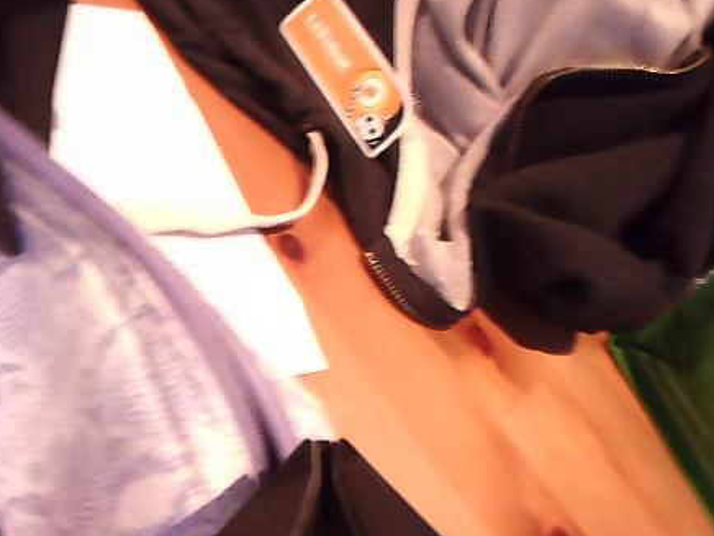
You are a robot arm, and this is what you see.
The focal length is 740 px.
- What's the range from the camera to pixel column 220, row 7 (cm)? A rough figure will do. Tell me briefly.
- Looking through the camera, pixel column 220, row 7 is about 39cm away.
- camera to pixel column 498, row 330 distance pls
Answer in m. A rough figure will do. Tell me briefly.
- In this image, the depth of pixel column 498, row 330 is roughly 0.38m.
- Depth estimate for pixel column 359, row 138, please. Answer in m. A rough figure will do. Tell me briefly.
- In this image, the depth of pixel column 359, row 138 is roughly 0.40m.
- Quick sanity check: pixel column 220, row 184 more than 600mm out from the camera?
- nope
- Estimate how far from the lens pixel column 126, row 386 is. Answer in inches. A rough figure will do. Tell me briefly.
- Pixel column 126, row 386 is at a depth of 6in.
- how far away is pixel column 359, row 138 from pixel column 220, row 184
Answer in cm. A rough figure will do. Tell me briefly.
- The 3D distance between pixel column 220, row 184 and pixel column 359, row 138 comes to 10cm.
